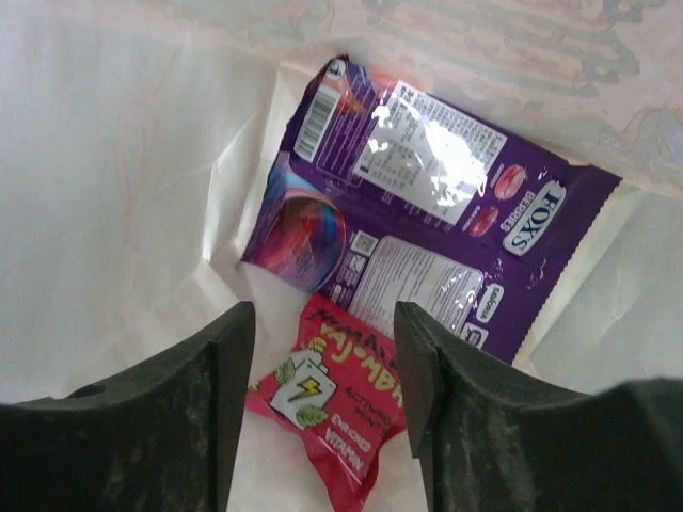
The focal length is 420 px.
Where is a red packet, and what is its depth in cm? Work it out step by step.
Location: (332, 401)
Endpoints: (305, 450), (381, 332)
Span in pixels = √((381 − 305)² + (450 − 332)²) = 140 px
Actual span ≈ 8.1 cm
Depth = focal length × actual span / span in pixels = 420 × 8.1 / 140 = 24.3 cm
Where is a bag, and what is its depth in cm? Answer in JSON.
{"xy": [107, 159], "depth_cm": 28.1}
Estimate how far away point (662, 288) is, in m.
0.269
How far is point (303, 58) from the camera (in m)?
0.294
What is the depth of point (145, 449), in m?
0.064
